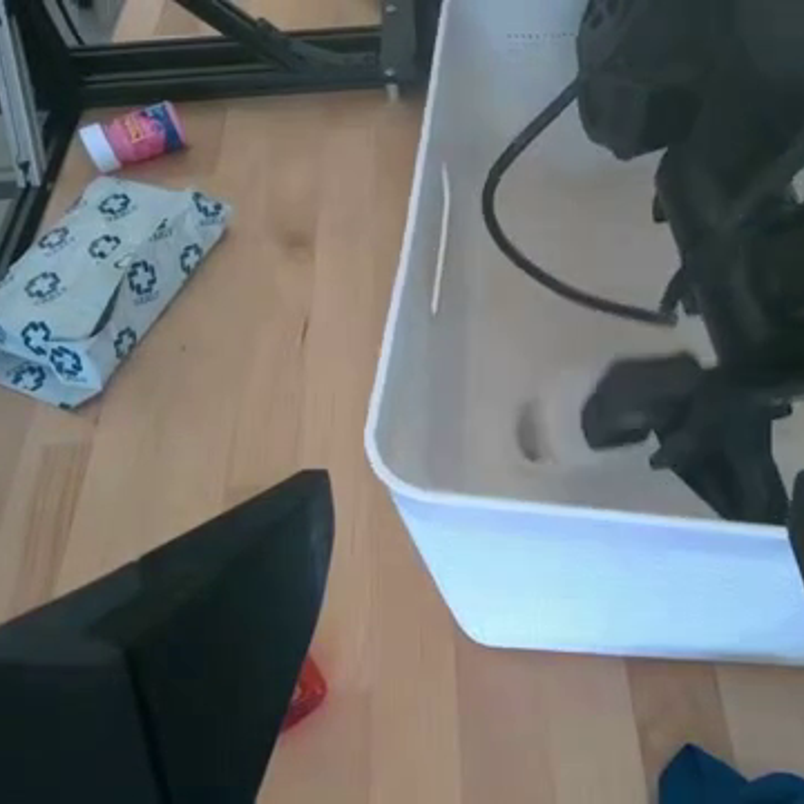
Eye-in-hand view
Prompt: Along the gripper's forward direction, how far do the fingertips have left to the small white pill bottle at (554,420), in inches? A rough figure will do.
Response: 13

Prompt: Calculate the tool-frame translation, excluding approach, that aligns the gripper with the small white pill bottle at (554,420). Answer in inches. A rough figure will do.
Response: 1 to the right / 5 down

